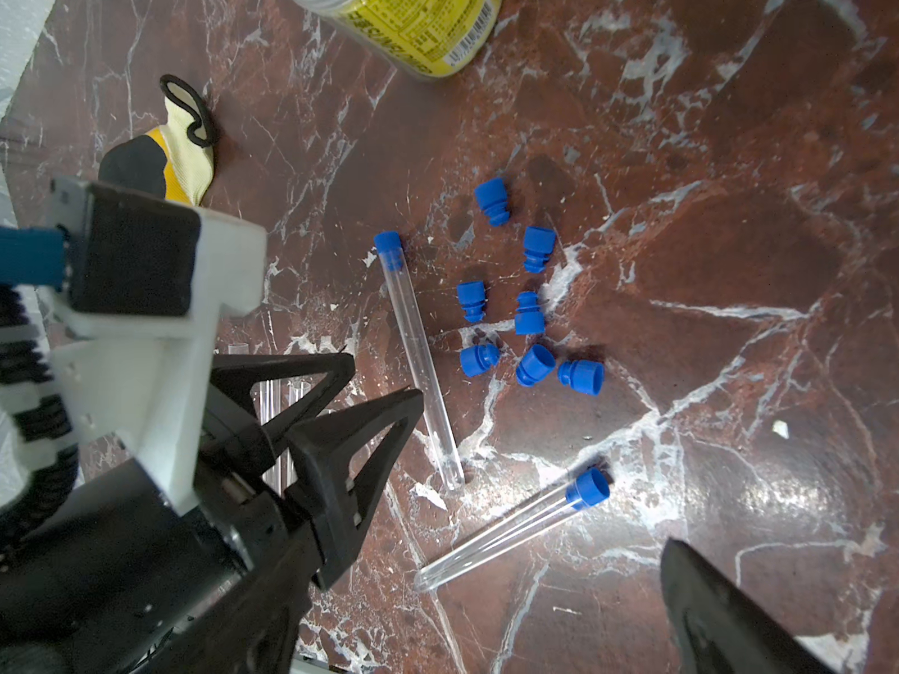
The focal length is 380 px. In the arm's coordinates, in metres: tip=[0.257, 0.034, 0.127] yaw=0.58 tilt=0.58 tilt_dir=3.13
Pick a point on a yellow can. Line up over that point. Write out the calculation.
Yellow can: pixel (416, 29)
Spot straight below the gripper: (594, 409)
Offset right in the image ≈ -0.080 m
Offset up in the image ≈ 0.170 m
Image right, in the arm's axes = (cos(yaw), sin(yaw)) = (cos(0.58), sin(0.58)) = (0.836, 0.548)
Image up, in the arm's axes = (-sin(yaw), cos(yaw)) = (-0.548, 0.836)
Move = offset right × image right + offset up × image up = -0.080 × (0.836, 0.548) + 0.170 × (-0.548, 0.836) = (-0.160, 0.098) m
New position = tip + move = (0.257, 0.034) + (-0.160, 0.098) = (0.097, 0.132) m
Distance to move = √((-0.160)² + 0.098²) = 0.188 m
Lined up to begin with (within 0.02 m)? 0.188 ≥ 0.02, so no
